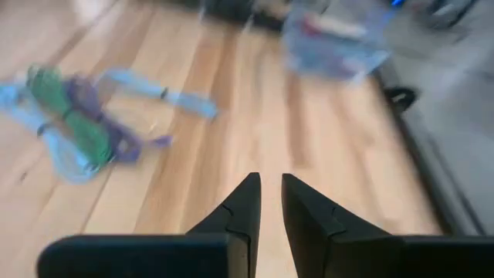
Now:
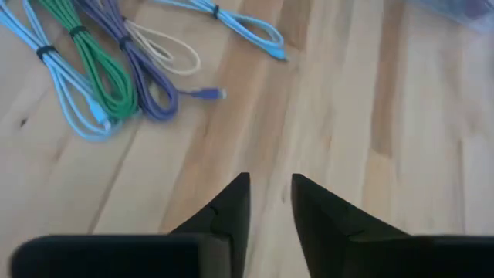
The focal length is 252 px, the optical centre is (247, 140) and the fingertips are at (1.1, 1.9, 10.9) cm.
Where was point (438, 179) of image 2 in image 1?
[350, 180]
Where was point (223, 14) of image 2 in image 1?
[171, 92]
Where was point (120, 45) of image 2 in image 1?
[98, 120]
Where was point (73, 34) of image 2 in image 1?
[65, 116]
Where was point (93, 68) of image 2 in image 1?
[79, 134]
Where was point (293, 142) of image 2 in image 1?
[231, 167]
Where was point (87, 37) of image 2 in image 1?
[76, 115]
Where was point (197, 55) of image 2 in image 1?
[153, 120]
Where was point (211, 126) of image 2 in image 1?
[166, 165]
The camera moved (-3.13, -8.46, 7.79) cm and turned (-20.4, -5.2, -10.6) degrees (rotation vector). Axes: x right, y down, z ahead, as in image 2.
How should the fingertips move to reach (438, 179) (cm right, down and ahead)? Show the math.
Same point in image 1: (350, 180)
Lens distortion: small
Without the rotation = (350, 180) rotated by (20.4, 5.2, 10.6) degrees = (376, 111)
Shift in y = 111 − 179 = -68 px
Pixels from centre = 111 − 140 = -29 px
Depth = (focal length × move down − pixels from centre × move ahead) ÷ shift = (252 × (-8.46) − (-29) × 7.79) ÷ (-68) = (-2131.92 − (-225.91)) ÷ (-68) = -1906.01 ÷ (-68) = 28.0 cm
Right of the camera ≈ 21.6 cm
Down from the camera ≈ 4.3 cm
From the fingertips = (right, down, depth) − fingertips = (21.6, 4.3, 28.0) − (1.1, 1.9, 10.9) = (20.5, 2.4, 17.1) cm
Would closing now pinch that exact spot? no
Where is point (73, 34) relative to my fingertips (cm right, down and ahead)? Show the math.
Same point in image 1: (65, 116)
Lens distortion: small
Without the rotation = (65, 116) rotated by (20.4, 5.2, 10.6) degrees = (94, -12)
Shift in y = -12 − 34 = -46 px
Pixels from centre = -12 − 140 = -152 px
Depth = (focal length × move down − pixels from centre × move ahead) ÷ shift = (252 × (-8.46) − (-152) × 7.79) ÷ (-46) = (-2131.92 − (-1184.08)) ÷ (-46) = -947.84 ÷ (-46) = 20.6 cm
Right of the camera ≈ -14.3 cm
Down from the camera ≈ -8.9 cm
From the fingertips = (right, down, depth) − fingertips = (-14.3, -8.9, 20.6) − (1.1, 1.9, 10.9) = (-15.4, -10.8, 9.7) cm
Would closing now pinch that exact spot? no
